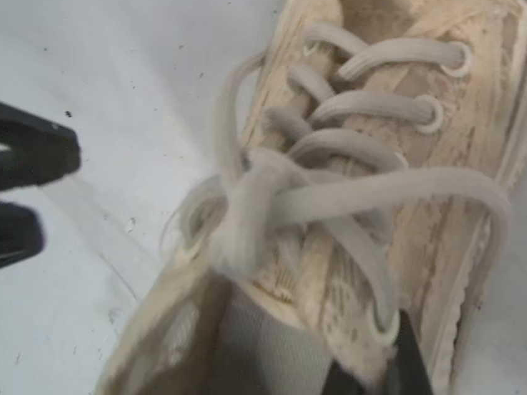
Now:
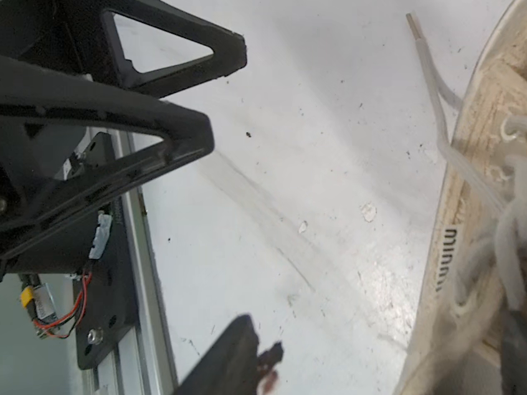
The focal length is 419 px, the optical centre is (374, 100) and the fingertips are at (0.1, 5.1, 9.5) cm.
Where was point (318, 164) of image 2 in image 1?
[149, 147]
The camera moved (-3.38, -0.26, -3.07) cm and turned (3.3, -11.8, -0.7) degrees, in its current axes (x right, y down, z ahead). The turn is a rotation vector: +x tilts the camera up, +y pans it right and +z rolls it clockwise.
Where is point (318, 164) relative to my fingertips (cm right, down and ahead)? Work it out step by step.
Same point in image 1: (149, 147)
Lens distortion: small
With the camera's turn undone = (149, 147) rotated by (-3.3, 11.8, 0.7) degrees = (249, 165)
Shift in x = 249 - 318 = -69 px
Pixels from centre = 249 - 374 = -125 px
Depth = (focal length * move right - pixels from centre * move ahead) / shift = (419 * (-3.38) - (-125) * (-3.07)) / (-69) = (-1416.22 - 383.75) / (-69) = -1799.97 / (-69) = 26.1 cm
Right of the camera: about -3.5 cm
Down from the camera: about 3.7 cm
Offset = (right, down, depth) - fingertips = (-3.5, 3.7, 26.1) - (0.1, 5.1, 9.5) = (-3.6, -1.4, 16.6) cm
Is that point where the fingertips would close? no
